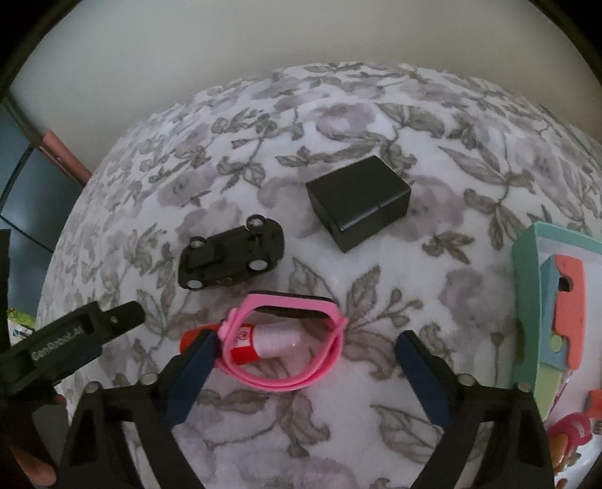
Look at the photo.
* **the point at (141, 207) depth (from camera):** 0.22 meters.
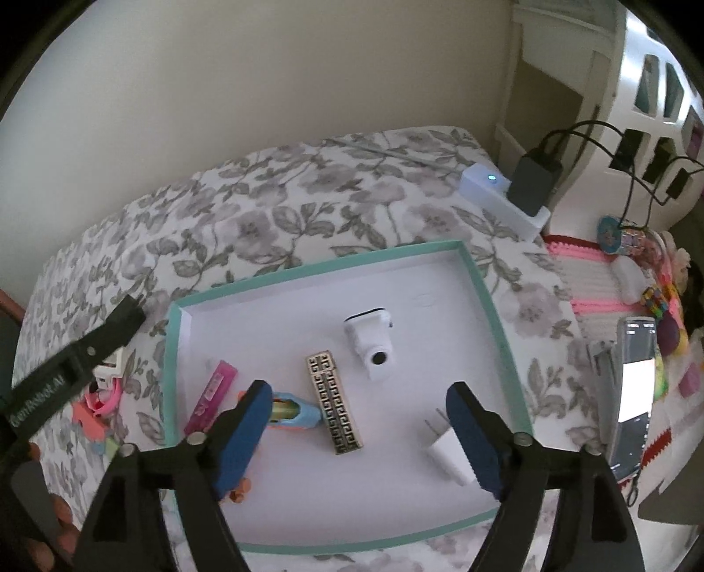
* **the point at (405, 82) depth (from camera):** 0.33 meters.
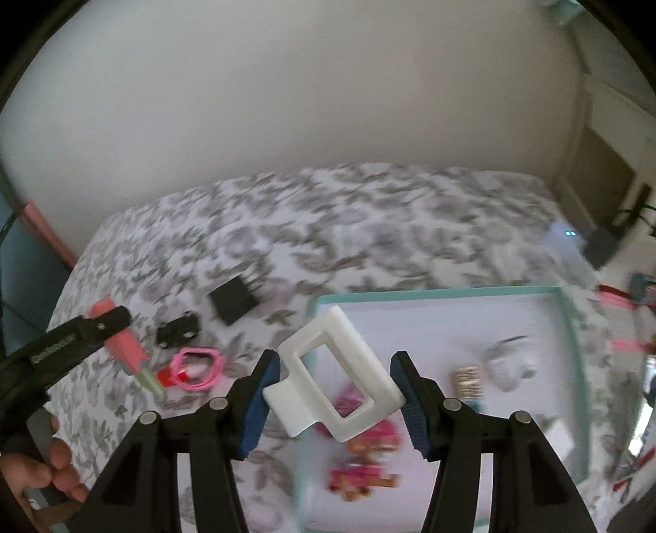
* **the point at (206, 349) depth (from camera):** 0.25 meters.
